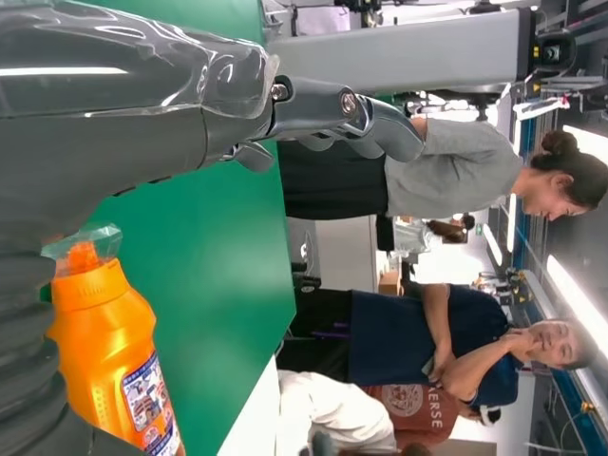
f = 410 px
From the surface at column 455, row 389, how far is the surface at column 485, row 395 (centimeters)? No need to be exact.

13 centimeters.

distance camera the surface at column 444, row 135
(in centimeters) No need to be exact.

100 centimeters.

Where along the depth axis is the surface at column 455, row 389, counting from the camera (centimeters)? No need to be exact.

118 centimeters.

